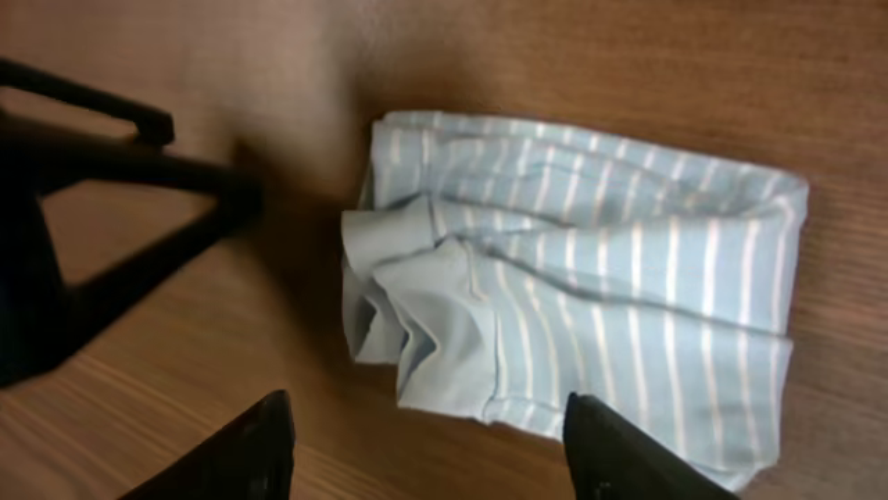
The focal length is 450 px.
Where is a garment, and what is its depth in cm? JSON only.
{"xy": [572, 254], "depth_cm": 14.4}
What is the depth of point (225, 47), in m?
0.229
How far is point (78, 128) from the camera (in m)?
0.273
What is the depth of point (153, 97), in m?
0.252
